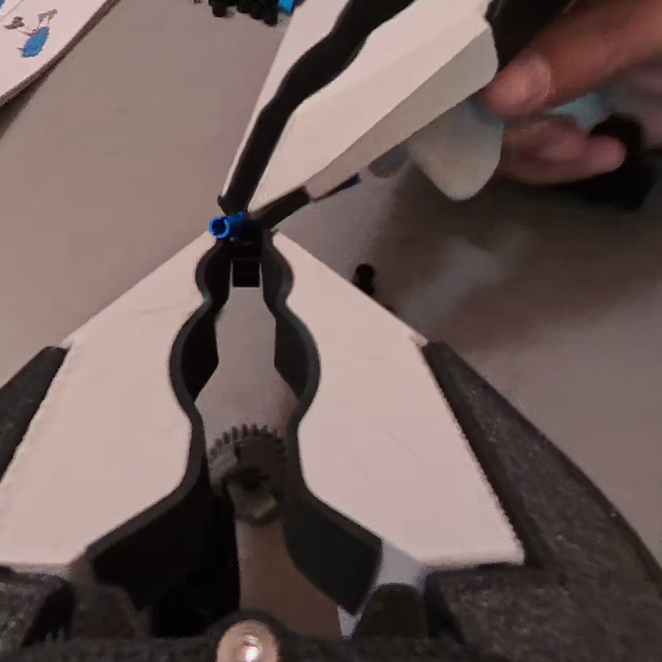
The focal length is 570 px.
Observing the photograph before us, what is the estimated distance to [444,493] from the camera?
0.075 m

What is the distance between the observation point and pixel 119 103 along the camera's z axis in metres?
0.233

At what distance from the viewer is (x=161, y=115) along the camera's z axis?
0.235m

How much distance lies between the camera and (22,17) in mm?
241

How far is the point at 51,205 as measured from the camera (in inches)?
8.04

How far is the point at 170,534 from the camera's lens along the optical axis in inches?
2.72

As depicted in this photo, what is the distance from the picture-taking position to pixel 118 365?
8.6cm

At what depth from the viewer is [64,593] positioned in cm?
6.0

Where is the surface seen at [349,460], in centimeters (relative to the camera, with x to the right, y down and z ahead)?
(0.1, 1.6, 7.8)

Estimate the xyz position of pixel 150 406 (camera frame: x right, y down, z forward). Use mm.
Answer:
(-27, 10, 81)

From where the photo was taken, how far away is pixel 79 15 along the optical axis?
0.814 feet

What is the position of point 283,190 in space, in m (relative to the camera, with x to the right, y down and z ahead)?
(-0.012, -0.033, 0.127)
